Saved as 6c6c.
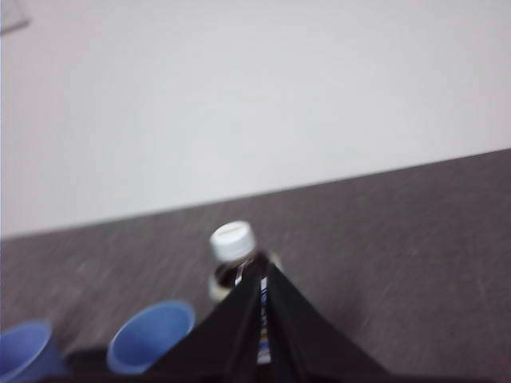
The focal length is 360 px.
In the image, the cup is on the left.
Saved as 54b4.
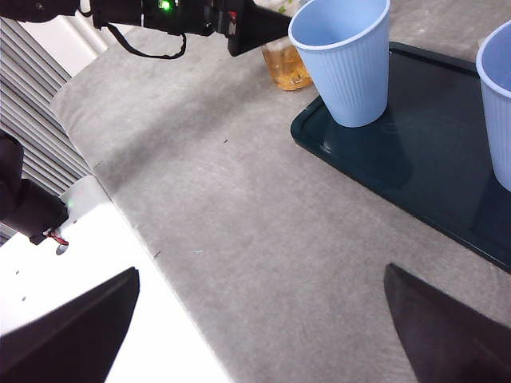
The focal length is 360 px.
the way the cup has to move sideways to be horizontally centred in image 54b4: left.
